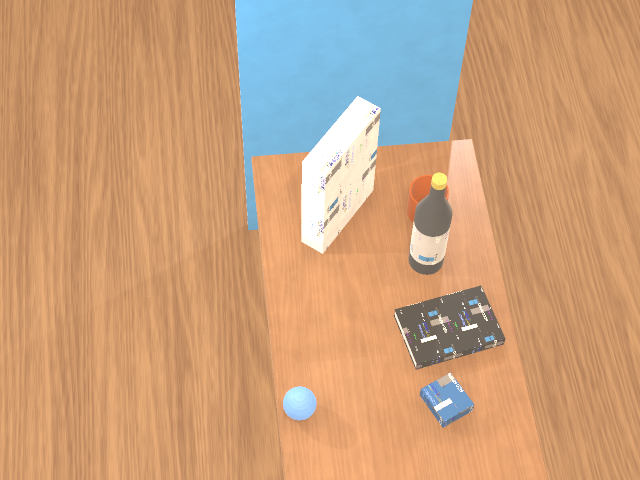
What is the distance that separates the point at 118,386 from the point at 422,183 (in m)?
1.013

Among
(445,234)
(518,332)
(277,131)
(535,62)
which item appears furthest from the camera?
(535,62)

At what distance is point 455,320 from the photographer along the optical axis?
2.577m

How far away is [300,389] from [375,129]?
56.1cm

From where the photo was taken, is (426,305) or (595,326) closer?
(426,305)

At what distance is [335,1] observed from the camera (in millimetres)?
2734

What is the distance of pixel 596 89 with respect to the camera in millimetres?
3762

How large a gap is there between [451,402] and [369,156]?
549 mm

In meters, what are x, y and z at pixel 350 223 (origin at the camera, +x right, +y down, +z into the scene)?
(0.067, -0.036, 2.734)

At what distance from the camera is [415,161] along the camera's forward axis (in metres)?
2.829

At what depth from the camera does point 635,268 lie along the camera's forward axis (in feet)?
11.215

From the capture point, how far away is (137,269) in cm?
338.9

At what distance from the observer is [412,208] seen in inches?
106.29

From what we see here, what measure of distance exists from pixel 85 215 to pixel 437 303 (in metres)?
1.280

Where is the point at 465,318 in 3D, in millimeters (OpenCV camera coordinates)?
(303, 163, 2580)

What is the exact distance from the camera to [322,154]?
8.102ft

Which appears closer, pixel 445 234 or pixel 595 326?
pixel 445 234

